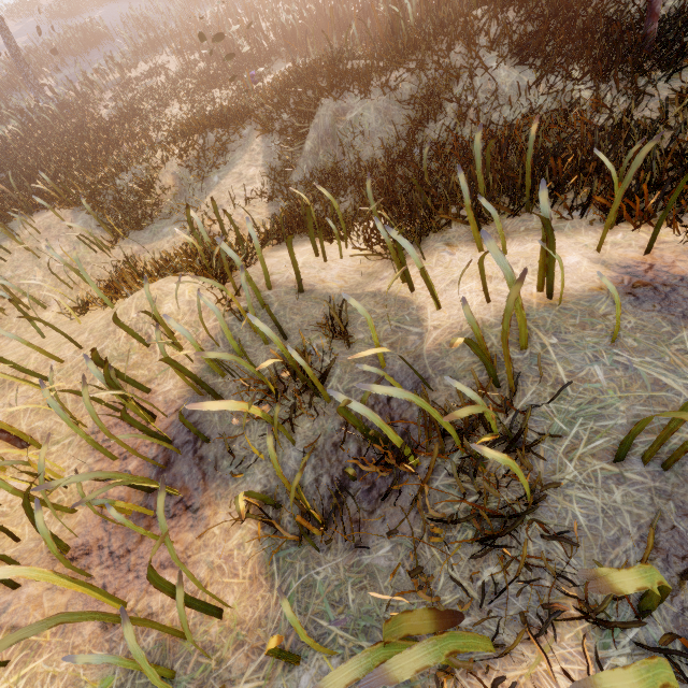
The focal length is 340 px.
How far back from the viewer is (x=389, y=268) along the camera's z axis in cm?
459

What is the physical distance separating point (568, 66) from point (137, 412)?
7.87 m

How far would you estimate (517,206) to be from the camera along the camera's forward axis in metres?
3.89

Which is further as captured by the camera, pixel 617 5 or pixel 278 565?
pixel 617 5

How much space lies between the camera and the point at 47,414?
420cm

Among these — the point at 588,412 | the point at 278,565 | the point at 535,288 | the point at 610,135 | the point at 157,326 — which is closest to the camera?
the point at 588,412

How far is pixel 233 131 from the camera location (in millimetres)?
9062

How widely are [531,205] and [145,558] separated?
519 centimetres

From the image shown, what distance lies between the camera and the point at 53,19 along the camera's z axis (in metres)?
34.0

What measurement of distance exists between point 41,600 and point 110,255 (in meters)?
7.83

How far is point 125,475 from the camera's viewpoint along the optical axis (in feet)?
8.71

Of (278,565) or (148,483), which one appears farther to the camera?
(148,483)

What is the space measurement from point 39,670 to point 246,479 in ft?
5.78

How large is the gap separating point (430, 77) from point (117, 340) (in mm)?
7278

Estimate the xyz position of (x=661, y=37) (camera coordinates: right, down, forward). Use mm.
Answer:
(4769, -4607, 5164)

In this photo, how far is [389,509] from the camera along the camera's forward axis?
7.89ft

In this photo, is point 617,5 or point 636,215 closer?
point 636,215

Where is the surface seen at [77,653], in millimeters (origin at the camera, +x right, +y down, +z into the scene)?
(-1840, 2137, 2379)

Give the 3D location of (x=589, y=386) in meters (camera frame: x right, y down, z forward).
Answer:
(1.62, 0.28, 2.27)

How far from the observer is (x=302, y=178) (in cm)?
769

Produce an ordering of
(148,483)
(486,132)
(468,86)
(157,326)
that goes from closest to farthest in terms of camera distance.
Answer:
1. (148,483)
2. (157,326)
3. (486,132)
4. (468,86)

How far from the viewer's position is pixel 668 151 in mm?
3701

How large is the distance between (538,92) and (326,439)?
21.5 feet
